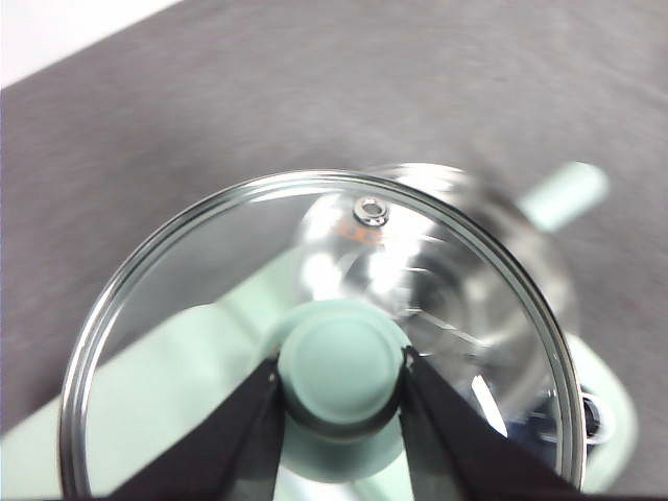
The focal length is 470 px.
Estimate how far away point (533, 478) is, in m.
0.07
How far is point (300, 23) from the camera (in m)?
0.52
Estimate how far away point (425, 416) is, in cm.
9.0
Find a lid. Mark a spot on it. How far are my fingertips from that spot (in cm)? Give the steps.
Where the fingertips would meet: pixel (345, 364), depth ≈ 12.3 cm
Lid: pixel (303, 266), depth ≈ 18.6 cm
Forward = object depth − fingertip depth = 18.6 − 12.3 = 6.3 cm
Right of the fingertips ≈ -1.6 cm
Down from the fingertips ≈ -2.3 cm
Straight-line distance = √(forward² + right² + down²) = √(6.3² + (-1.6)² + (-2.3)²) = 6.9 cm
